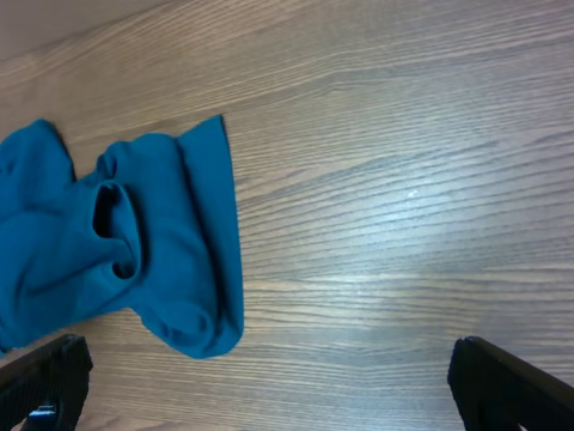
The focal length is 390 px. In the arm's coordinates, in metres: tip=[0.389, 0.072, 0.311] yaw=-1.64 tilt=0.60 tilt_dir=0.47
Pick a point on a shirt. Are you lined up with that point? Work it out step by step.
Shirt: pixel (95, 259)
Where the gripper would land if lowered straight down: (375, 272)
Gap right in the image ≈ -0.331 m
Gap up in the image ≈ 0.009 m
Image right, in the arm's axes = (cos(yaw), sin(yaw)) = (cos(-1.64), sin(-1.64)) = (-0.069, -0.998)
Image up, in the arm's axes = (-sin(yaw), cos(yaw)) = (0.998, -0.069)
Move = gap right × image right + gap up × image up = -0.331 × (-0.069, -0.998) + 0.009 × (0.998, -0.069) = (0.032, 0.330) m
Goal = tip + move = (0.389, 0.072) + (0.032, 0.330) = (0.421, 0.402) m
Length of the move = √(0.032² + 0.330²) = 0.332 m
Lined up (within 0.02 m)? 0.332 ≥ 0.02, so no
